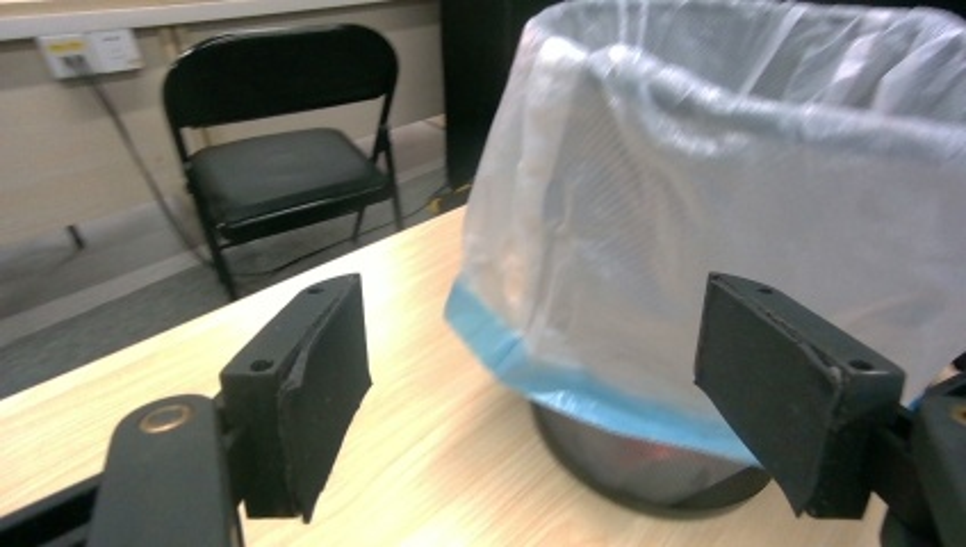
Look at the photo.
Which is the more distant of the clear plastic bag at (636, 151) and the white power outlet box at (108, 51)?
The white power outlet box
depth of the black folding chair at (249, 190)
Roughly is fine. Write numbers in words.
Forty-three inches
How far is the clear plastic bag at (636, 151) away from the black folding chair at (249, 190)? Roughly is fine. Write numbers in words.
Forty-two inches
